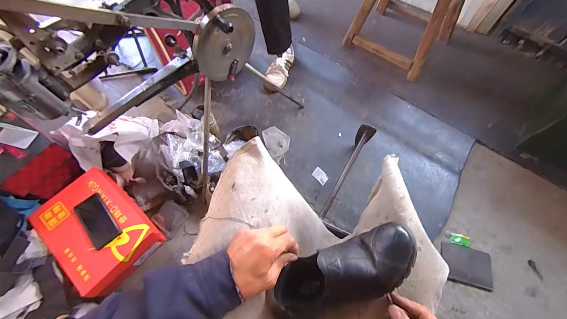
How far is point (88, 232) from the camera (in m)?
0.692
